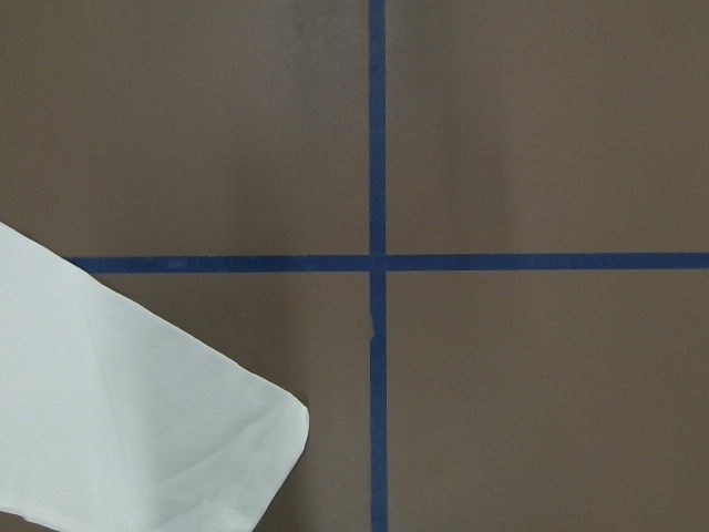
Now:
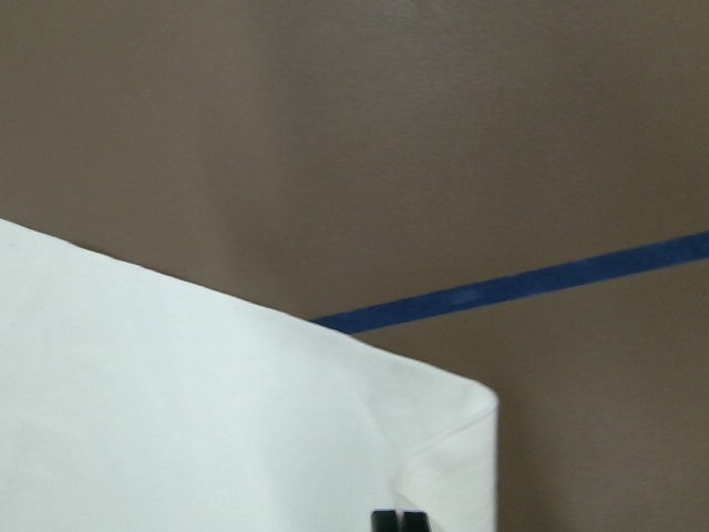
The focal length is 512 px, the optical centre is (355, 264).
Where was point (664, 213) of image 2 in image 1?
[219, 240]
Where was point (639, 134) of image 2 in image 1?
[218, 185]
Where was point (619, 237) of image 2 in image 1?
[188, 249]
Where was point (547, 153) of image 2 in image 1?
[158, 179]
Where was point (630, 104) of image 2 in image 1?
[217, 164]
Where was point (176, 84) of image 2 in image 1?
out of view
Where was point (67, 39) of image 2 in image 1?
out of view
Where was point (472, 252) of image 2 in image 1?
[90, 232]
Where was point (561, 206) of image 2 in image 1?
[157, 218]
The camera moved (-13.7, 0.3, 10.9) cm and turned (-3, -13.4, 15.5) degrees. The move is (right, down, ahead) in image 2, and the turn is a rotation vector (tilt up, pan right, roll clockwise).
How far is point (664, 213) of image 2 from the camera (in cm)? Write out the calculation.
Same point in image 1: (219, 240)
Lens distortion: small
With the camera's turn undone = (219, 240) rotated by (3, 13.4, -15.5) degrees = (335, 235)
Parallax in x = 335 − 664 = -329 px
Pixels from centre = 335 − 355 = -20 px
Depth = (focal length × move right − pixels from centre × move ahead) ÷ parallax = (512 × (-13.7) − (-20) × 10.9) ÷ (-329) = (-7014.4 − (-218)) ÷ (-329) = -6796.4 ÷ (-329) = 20.7 cm
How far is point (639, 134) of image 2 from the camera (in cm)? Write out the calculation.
Same point in image 1: (218, 185)
Lens distortion: small
With the camera's turn undone = (218, 185) rotated by (3, 13.4, -15.5) degrees = (320, 184)
Parallax in x = 320 − 639 = -319 px
Pixels from centre = 320 − 355 = -35 px
Depth = (focal length × move right − pixels from centre × move ahead) ÷ parallax = (512 × (-13.7) − (-35) × 10.9) ÷ (-319) = (-7014.4 − (-381.5)) ÷ (-319) = -6632.9 ÷ (-319) = 20.8 cm
